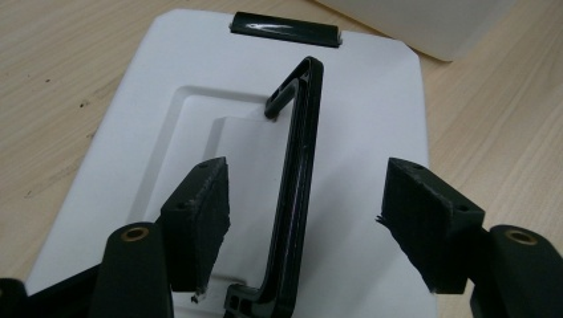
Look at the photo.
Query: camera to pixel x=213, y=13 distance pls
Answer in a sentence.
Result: Relative to the camera, pixel x=213, y=13 sits at a depth of 185 millimeters.
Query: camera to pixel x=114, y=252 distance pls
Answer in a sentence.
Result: Relative to the camera, pixel x=114, y=252 sits at a depth of 60 millimeters.
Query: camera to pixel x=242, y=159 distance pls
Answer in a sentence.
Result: Relative to the camera, pixel x=242, y=159 sits at a depth of 151 millimeters.
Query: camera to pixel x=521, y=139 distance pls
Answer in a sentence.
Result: Relative to the camera, pixel x=521, y=139 sits at a depth of 189 millimeters.
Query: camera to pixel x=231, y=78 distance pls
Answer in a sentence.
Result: Relative to the camera, pixel x=231, y=78 sits at a depth of 168 millimeters.
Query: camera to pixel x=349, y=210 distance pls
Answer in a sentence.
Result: Relative to the camera, pixel x=349, y=210 sits at a depth of 145 millimeters.
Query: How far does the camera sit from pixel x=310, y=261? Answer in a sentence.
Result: The range from the camera to pixel x=310, y=261 is 136 millimeters.
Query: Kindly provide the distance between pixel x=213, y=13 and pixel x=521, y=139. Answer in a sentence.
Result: Pixel x=521, y=139 lies at a distance from pixel x=213, y=13 of about 219 millimeters.
